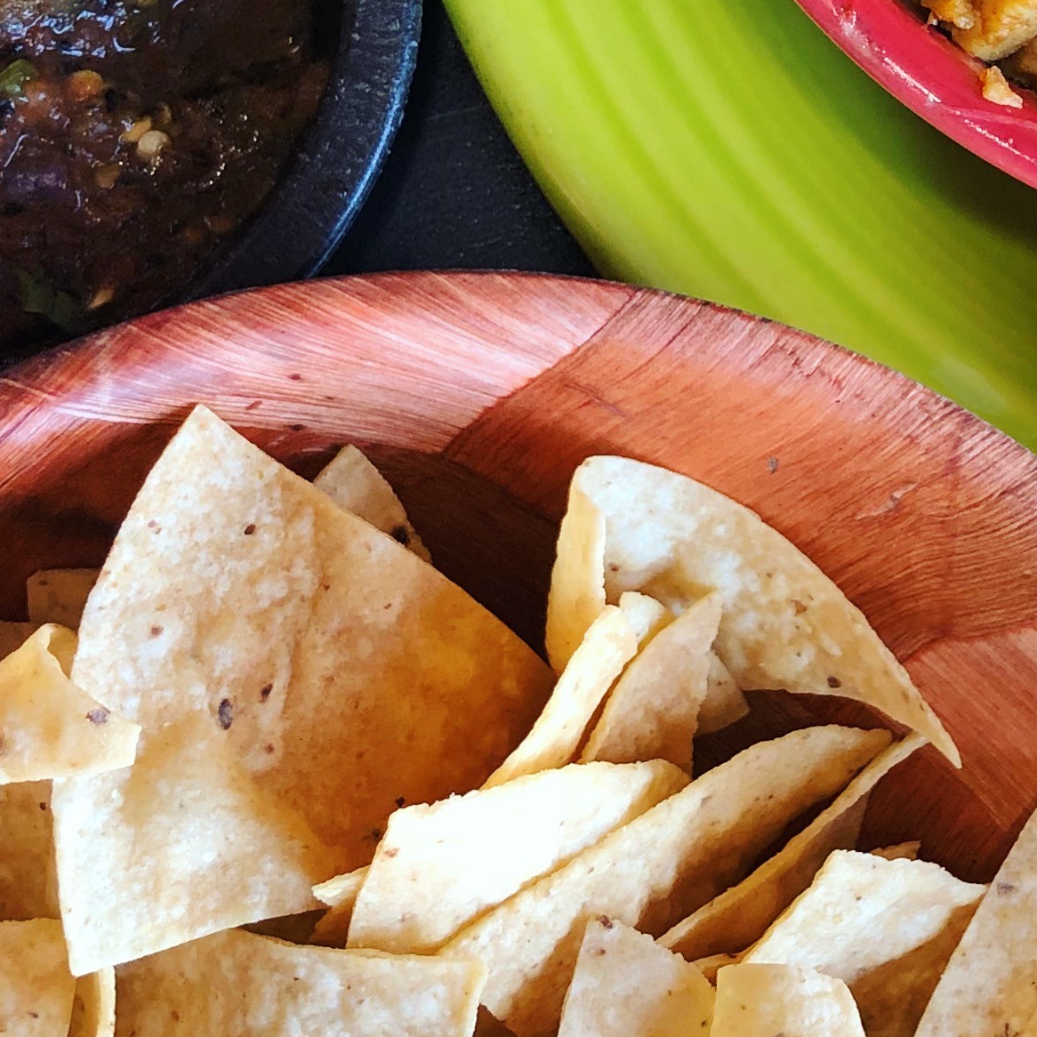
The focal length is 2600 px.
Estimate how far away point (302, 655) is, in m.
0.29
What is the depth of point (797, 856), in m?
0.30
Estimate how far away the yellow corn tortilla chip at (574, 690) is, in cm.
28.7
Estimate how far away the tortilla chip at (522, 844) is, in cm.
28.6
